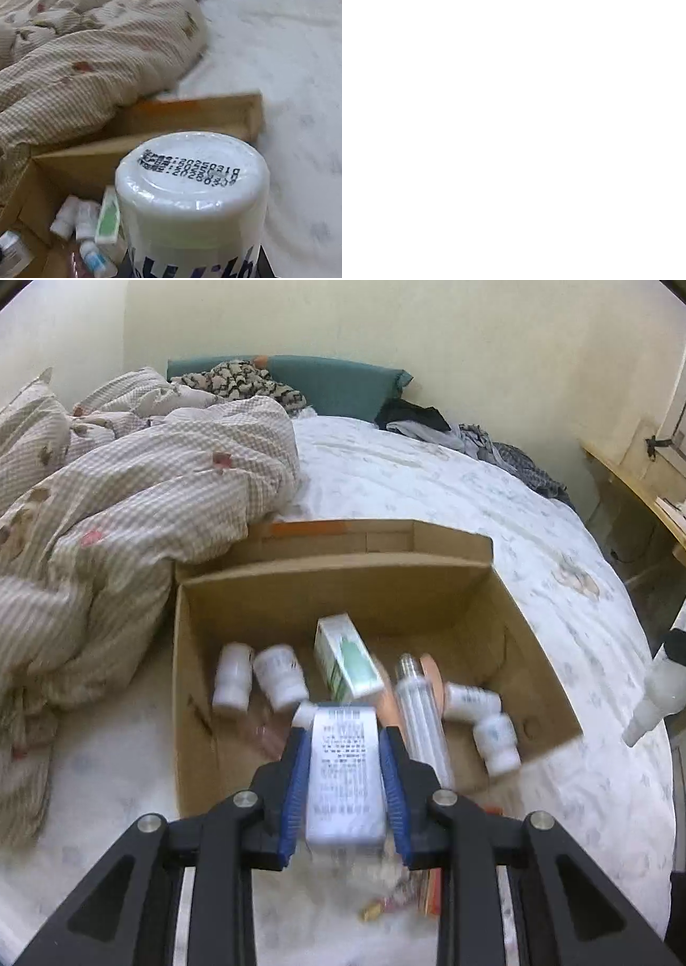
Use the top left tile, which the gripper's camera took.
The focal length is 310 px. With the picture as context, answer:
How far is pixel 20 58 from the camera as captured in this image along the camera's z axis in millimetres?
610

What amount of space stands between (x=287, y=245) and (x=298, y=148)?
13.8cm

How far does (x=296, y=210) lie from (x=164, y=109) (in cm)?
27.2

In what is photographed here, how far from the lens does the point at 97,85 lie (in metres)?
0.466

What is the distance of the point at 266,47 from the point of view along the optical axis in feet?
2.009

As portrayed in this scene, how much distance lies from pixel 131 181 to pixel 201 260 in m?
0.026

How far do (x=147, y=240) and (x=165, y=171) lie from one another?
0.060ft

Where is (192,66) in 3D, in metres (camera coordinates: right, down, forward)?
(0.042, -0.148, 0.627)

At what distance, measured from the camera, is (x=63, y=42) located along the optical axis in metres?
0.512

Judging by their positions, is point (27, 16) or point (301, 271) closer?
point (301, 271)

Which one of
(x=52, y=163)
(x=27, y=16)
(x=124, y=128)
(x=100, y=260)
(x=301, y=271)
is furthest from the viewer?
(x=27, y=16)

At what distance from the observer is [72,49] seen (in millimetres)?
491

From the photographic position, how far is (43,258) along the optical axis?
1.252 feet

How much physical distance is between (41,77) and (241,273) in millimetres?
444

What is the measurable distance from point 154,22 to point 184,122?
0.221 m

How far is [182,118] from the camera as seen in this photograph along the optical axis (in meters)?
0.501

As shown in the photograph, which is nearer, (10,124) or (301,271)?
(301,271)

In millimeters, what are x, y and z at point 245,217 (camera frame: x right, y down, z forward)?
(18, 19, 71)

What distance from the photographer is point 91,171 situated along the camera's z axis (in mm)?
382

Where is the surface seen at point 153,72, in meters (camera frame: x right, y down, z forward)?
(-0.031, -0.117, 0.541)

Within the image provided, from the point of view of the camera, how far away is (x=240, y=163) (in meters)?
0.080

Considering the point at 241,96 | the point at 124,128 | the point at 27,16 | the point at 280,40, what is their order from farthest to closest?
the point at 27,16, the point at 280,40, the point at 124,128, the point at 241,96

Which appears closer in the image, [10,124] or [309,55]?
[10,124]
